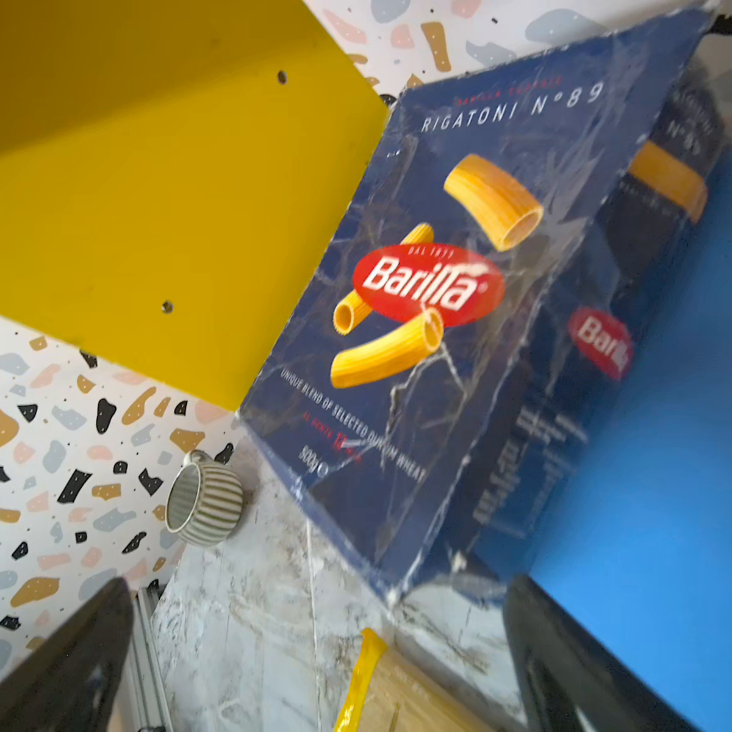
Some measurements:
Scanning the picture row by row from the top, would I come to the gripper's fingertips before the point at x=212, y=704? yes
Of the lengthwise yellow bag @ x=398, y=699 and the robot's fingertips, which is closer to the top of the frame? the robot's fingertips
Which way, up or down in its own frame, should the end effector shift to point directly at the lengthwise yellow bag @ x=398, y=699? down
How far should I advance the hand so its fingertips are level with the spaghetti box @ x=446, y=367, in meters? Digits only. 0.07
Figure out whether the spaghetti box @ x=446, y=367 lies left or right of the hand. right
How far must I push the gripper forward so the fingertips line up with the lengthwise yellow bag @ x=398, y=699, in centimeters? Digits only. 10
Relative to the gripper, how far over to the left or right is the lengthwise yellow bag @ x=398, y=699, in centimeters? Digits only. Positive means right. +6
